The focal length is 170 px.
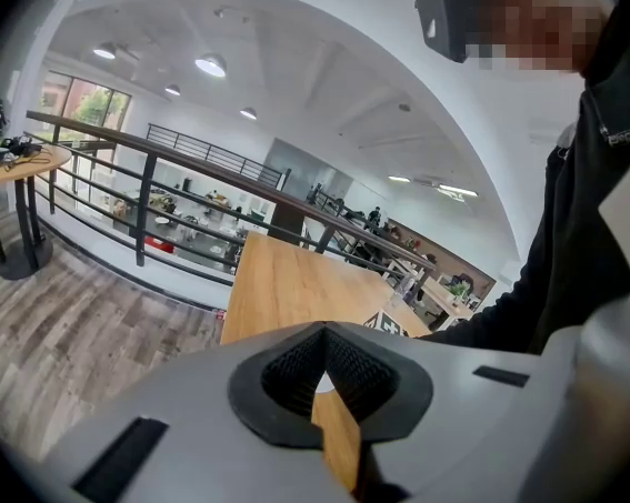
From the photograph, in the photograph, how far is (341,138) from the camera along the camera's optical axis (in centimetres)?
547.9

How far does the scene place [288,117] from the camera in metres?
4.840

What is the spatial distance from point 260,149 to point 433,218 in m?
6.522

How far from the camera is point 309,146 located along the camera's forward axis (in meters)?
5.525

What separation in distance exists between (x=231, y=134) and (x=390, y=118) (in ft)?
17.109

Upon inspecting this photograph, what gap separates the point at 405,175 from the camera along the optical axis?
556.7 cm

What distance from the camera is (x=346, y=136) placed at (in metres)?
5.297

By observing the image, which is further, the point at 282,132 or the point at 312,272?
the point at 282,132

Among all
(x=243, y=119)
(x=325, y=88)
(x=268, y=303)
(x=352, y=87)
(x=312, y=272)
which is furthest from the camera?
(x=243, y=119)

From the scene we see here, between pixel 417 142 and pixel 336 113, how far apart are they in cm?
258.0

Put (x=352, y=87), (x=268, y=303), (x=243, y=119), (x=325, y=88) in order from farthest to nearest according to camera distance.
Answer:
(x=243, y=119) → (x=325, y=88) → (x=352, y=87) → (x=268, y=303)

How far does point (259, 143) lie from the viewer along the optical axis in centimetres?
531.4

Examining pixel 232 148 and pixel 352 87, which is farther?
pixel 232 148

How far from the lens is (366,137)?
4.622 meters

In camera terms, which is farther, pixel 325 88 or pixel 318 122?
pixel 318 122

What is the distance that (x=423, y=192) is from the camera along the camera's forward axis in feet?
17.281

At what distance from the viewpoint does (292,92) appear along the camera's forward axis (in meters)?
3.925

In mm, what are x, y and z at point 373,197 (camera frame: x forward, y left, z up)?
(6728, -2497, 2323)

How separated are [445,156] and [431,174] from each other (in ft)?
4.252

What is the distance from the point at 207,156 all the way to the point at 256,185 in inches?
250.28

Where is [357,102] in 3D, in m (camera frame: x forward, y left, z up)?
(3.251, -0.994, 3.689)

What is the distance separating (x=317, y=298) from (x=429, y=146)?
459.3 centimetres

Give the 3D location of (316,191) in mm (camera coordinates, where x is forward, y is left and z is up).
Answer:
(6342, -26, 2336)
